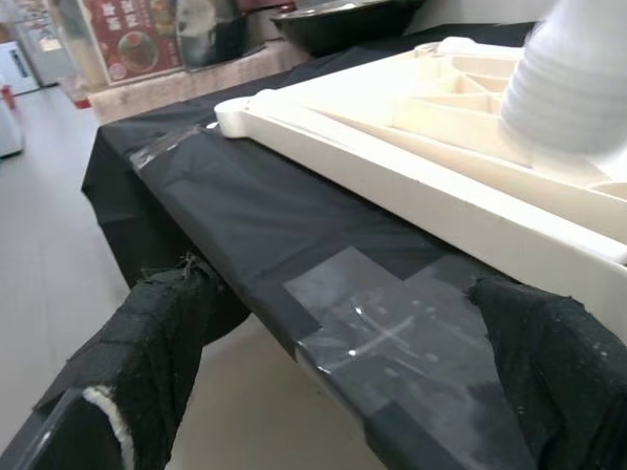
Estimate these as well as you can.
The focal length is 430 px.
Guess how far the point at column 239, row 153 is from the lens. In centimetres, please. 46.8 centimetres
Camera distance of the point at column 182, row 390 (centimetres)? 8.4 centimetres
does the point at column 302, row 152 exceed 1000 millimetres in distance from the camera No
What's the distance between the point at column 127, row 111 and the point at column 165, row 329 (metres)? 1.097 metres
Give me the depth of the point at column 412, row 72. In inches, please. 22.5 inches
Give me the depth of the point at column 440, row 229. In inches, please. 11.0 inches
